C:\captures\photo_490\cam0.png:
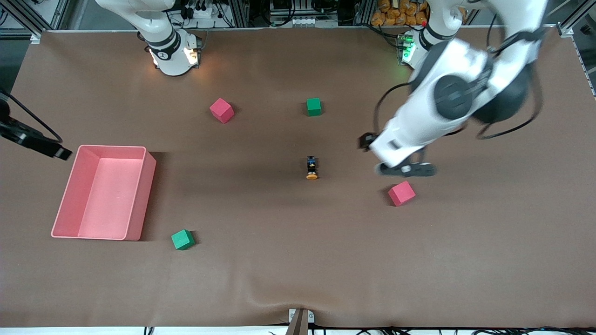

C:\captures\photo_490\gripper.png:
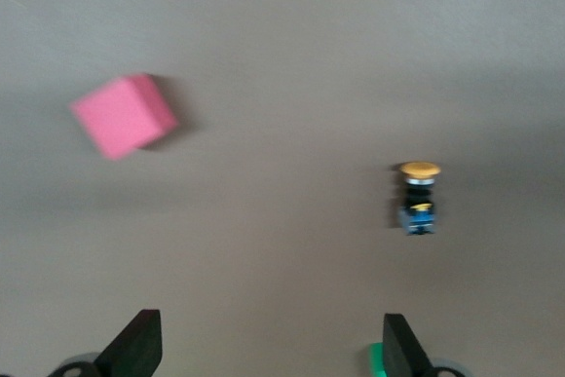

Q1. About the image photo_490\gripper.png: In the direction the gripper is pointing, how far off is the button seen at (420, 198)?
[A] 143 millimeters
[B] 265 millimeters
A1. B

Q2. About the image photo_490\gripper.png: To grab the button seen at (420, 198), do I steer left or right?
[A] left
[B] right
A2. B

